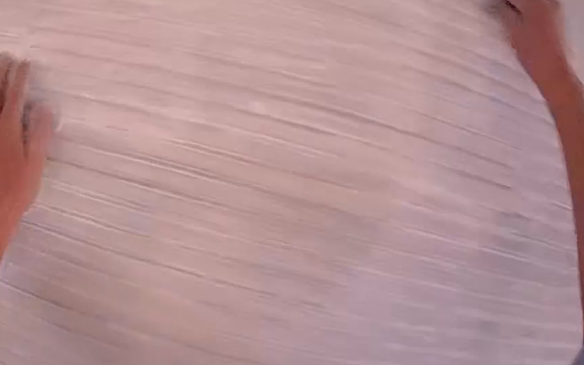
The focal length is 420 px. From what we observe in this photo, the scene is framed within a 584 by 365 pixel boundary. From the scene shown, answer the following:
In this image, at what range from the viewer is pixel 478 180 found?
0.420 metres

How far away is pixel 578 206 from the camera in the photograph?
0.335m

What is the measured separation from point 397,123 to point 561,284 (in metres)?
0.295

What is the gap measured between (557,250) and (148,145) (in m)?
0.480

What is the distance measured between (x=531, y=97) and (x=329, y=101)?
0.886 ft

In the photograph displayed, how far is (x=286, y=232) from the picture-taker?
382mm

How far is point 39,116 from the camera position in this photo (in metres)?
0.354

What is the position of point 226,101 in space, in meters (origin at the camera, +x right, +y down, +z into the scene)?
(-0.061, -0.076, 0.387)

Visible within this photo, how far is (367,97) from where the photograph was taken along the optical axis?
0.404m

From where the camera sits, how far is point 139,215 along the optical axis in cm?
36.3

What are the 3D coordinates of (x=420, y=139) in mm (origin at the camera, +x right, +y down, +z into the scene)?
(132, -42, 411)

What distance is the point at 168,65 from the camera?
380mm

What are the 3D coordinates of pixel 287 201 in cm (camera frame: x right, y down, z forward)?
(-0.4, 1.8, 38.5)

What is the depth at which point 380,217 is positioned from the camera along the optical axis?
39.4 centimetres

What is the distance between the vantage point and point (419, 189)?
404 millimetres
